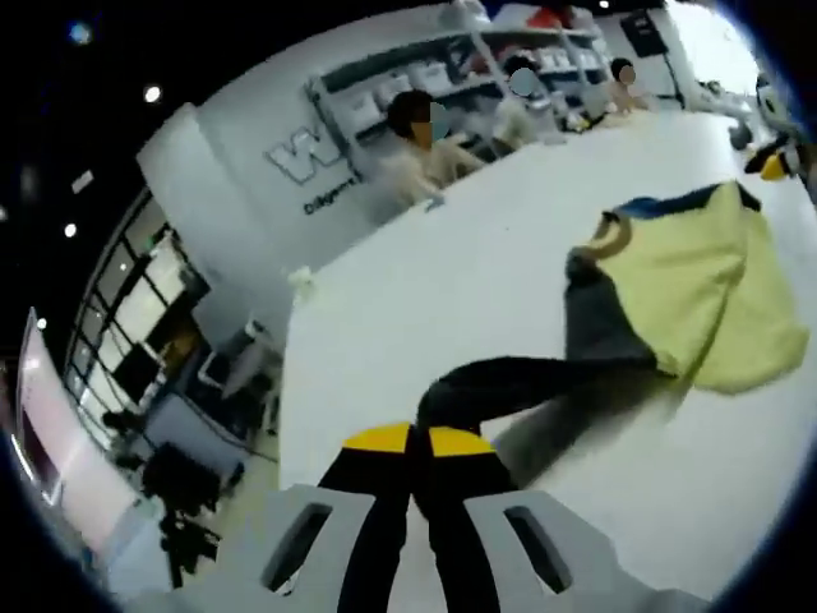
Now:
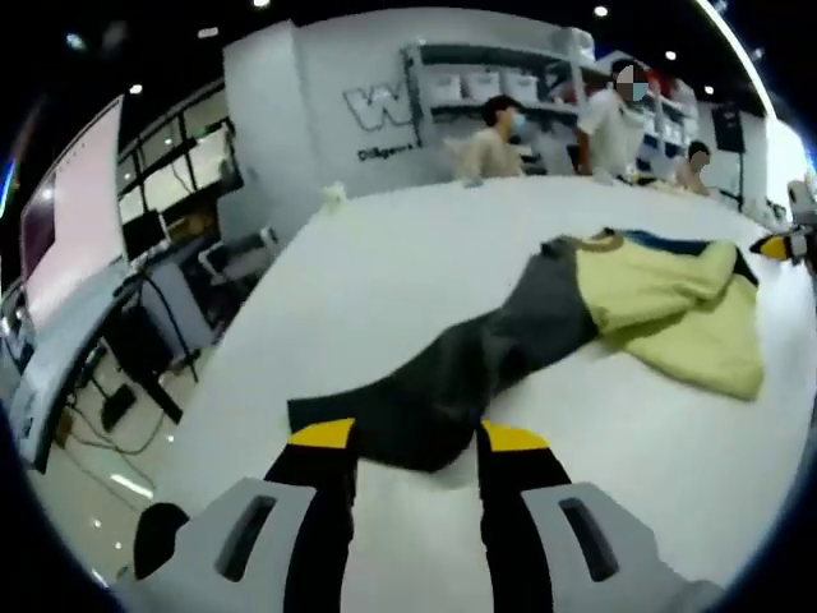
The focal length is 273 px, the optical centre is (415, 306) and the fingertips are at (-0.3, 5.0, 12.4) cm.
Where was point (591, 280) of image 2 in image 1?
[632, 306]
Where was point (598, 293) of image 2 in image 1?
[649, 322]
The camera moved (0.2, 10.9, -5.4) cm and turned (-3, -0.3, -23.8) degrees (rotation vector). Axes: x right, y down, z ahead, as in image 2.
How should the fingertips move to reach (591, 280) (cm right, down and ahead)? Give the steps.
Same point in image 1: (632, 306)
Lens distortion: too large to triangulate
Depth by eye ≈ 26.4 cm
Right of the camera ≈ 20.2 cm
Down from the camera ≈ -3.0 cm
From the fingertips = (right, down, depth) - fingertips = (20.2, -3.0, 26.4) - (-0.3, 5.0, 12.4) = (20.5, -8.0, 14.0) cm
Would the fingertips close on that exact spot? no
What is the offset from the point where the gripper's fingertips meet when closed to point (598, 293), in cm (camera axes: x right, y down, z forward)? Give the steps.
Same point in image 1: (649, 322)
Lens distortion: too large to triangulate
Depth by eye ≈ 24.3 cm
Right of the camera ≈ 19.5 cm
Down from the camera ≈ -1.5 cm
From the fingertips = (right, down, depth) - fingertips = (19.5, -1.5, 24.3) - (-0.3, 5.0, 12.4) = (19.8, -6.5, 11.9) cm
Would the fingertips close on that exact spot? no
